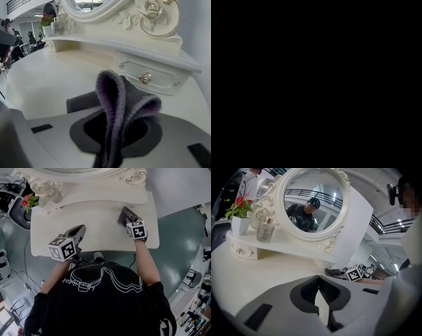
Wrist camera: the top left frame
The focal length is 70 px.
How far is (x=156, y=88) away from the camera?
0.127 meters

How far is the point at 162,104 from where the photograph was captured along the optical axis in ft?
0.394

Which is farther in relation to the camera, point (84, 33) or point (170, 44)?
point (84, 33)

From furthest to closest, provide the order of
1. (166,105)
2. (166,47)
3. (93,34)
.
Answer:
(93,34) > (166,47) > (166,105)

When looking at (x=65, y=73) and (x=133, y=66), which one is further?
(x=65, y=73)

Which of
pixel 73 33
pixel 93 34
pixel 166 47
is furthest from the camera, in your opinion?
pixel 73 33

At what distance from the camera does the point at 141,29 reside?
0.155 m

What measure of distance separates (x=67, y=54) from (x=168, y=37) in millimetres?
418

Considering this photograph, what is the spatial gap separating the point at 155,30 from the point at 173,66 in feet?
0.456

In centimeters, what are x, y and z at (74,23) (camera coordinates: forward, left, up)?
(29.0, 18.6, 31.6)

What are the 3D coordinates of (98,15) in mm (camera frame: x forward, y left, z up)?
(191, 36, 249)

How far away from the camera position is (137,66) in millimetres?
123

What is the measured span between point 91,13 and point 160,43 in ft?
0.935

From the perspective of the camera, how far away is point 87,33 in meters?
0.285

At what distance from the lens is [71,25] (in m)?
0.308

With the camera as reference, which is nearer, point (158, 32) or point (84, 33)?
point (158, 32)

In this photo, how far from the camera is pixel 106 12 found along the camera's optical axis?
169 mm

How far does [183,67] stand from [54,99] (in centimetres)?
25.5

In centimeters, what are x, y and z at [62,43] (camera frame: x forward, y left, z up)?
(35.6, 26.7, 22.8)

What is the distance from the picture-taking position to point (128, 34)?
0.188m

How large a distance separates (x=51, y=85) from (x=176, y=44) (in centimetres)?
36.9

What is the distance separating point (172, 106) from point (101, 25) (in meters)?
0.347

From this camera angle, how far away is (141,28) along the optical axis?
151 mm
